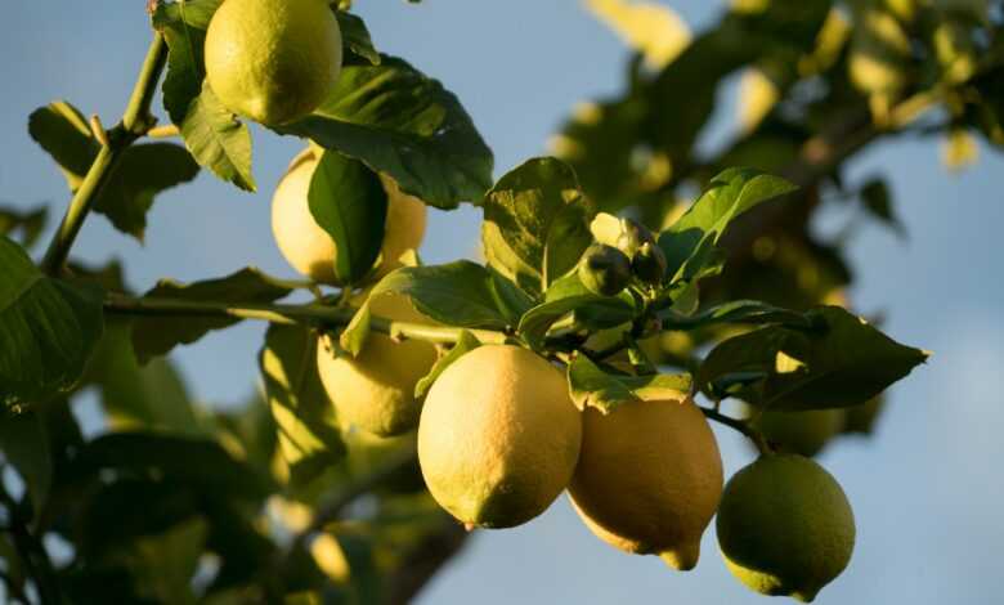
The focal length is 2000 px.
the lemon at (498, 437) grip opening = 6.5cm
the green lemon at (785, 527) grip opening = 5.8cm
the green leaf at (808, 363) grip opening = 4.2cm
